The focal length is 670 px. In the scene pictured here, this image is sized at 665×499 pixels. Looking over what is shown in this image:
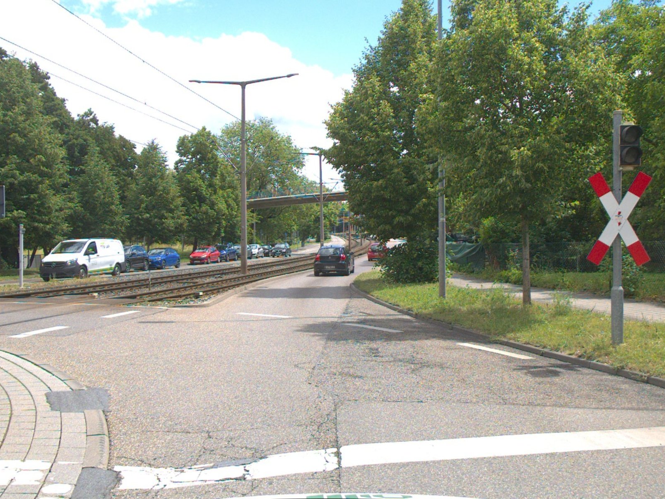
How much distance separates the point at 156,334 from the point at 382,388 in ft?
17.5

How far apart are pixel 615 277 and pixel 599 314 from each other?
5324mm

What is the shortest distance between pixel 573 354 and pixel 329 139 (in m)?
15.2

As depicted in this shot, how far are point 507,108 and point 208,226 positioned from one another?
52.7 metres

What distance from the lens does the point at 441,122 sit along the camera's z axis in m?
13.9

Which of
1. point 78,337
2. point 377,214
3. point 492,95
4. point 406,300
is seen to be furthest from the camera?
point 377,214

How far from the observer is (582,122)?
12941 mm

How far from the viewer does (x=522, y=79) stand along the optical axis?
40.2ft

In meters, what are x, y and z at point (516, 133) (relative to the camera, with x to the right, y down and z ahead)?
(3.42, -2.05, 12.49)

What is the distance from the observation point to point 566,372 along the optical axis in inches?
333

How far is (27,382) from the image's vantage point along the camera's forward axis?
7126 mm

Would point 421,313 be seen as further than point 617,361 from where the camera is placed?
Yes

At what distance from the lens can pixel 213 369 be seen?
8396 mm

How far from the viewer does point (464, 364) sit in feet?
28.9

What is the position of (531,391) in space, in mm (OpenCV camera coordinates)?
(2179, 1475, 7368)

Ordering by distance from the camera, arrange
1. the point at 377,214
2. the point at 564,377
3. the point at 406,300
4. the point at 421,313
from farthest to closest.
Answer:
1. the point at 377,214
2. the point at 406,300
3. the point at 421,313
4. the point at 564,377

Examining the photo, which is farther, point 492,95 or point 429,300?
point 429,300

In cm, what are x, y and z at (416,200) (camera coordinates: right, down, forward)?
(287, -161, 2305)

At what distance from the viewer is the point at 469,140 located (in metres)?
13.8

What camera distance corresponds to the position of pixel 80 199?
44346 mm

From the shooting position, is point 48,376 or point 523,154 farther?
point 523,154

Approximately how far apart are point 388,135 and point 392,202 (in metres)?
2.11

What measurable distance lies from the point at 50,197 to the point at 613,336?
3183cm
